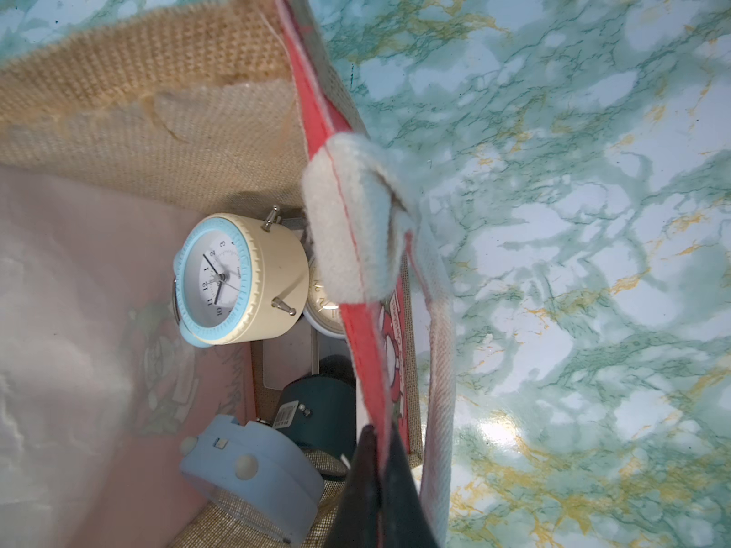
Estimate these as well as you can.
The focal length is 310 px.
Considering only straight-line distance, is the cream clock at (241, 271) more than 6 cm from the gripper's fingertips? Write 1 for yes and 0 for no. 1
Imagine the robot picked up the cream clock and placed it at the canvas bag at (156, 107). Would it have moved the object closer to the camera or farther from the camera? Closer
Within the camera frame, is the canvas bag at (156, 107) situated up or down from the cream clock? Up
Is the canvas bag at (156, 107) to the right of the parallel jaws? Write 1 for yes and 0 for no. 0
